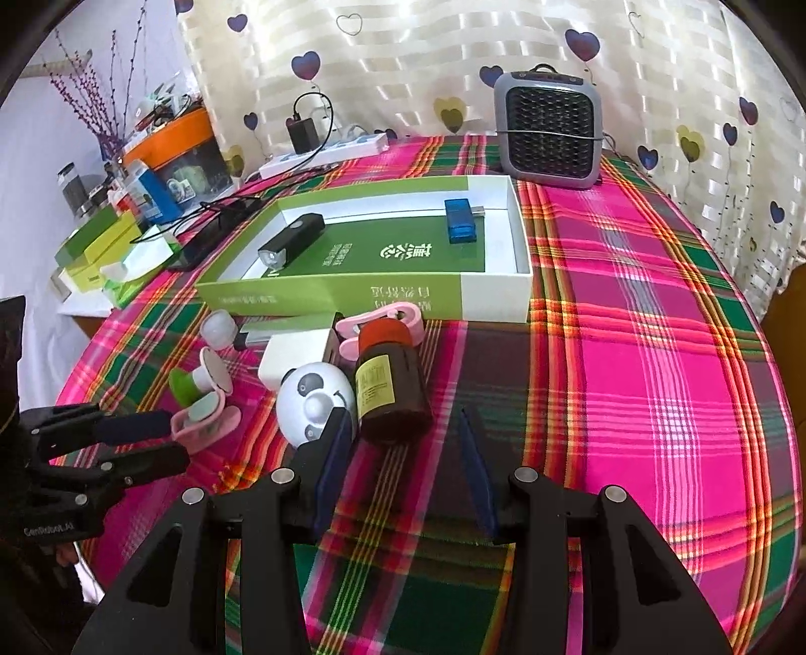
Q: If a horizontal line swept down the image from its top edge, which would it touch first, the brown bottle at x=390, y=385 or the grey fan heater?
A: The grey fan heater.
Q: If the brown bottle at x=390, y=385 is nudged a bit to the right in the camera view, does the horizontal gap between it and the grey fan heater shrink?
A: Yes.
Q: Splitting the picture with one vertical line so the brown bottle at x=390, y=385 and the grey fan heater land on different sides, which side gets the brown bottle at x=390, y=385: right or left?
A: Left.
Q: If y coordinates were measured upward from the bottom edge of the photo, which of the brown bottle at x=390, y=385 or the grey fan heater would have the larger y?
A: The grey fan heater.
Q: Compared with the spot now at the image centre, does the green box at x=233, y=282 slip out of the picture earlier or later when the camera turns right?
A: Earlier.
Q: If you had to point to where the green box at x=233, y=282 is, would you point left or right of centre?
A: Left.
